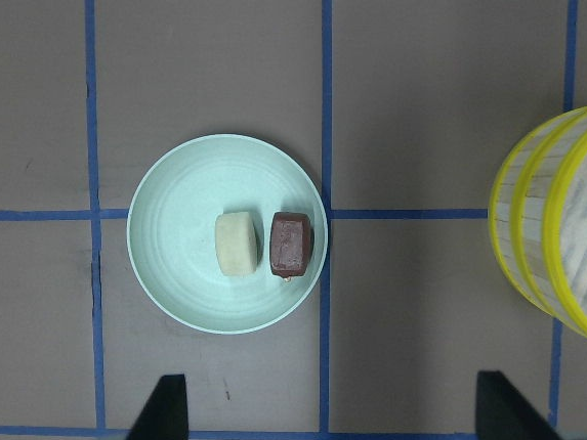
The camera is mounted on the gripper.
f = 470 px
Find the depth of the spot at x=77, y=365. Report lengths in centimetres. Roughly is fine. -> about 51 centimetres
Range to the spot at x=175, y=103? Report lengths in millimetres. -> about 488 millimetres
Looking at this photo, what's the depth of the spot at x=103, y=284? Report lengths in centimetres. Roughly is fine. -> about 51 centimetres
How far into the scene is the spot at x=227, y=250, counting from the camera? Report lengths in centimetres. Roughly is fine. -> about 48 centimetres
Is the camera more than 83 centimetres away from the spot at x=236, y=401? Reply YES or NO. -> NO
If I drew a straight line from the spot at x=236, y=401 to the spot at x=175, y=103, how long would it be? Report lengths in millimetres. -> about 322 millimetres
